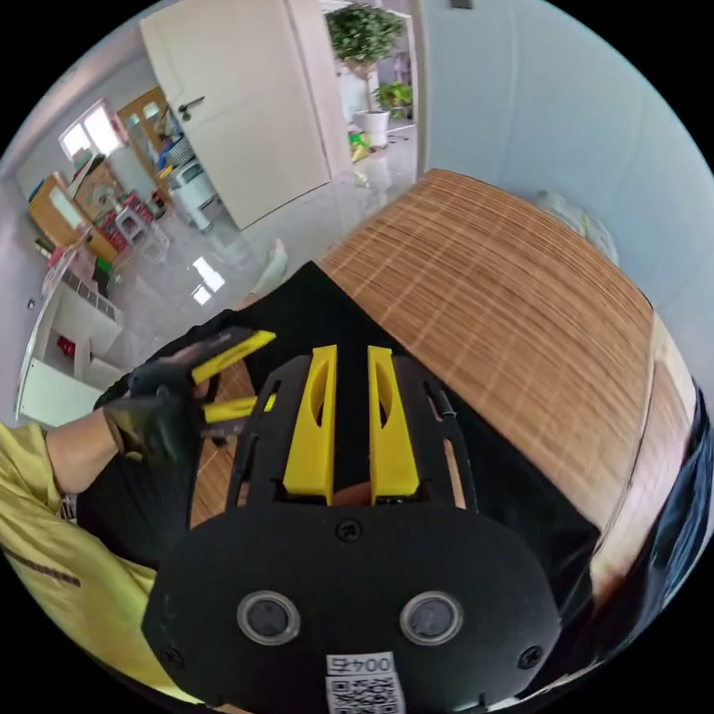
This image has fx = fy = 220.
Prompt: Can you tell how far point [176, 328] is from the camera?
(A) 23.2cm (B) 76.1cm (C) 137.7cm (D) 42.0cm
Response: (C)

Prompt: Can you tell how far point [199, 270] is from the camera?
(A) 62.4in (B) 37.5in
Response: (A)

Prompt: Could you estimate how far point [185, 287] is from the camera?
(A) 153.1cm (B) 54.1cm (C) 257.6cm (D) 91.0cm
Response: (A)

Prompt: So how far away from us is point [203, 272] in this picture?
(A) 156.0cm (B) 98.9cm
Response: (A)

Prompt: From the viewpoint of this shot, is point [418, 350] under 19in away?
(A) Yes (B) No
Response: (A)

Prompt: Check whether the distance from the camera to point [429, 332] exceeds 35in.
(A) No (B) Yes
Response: (A)

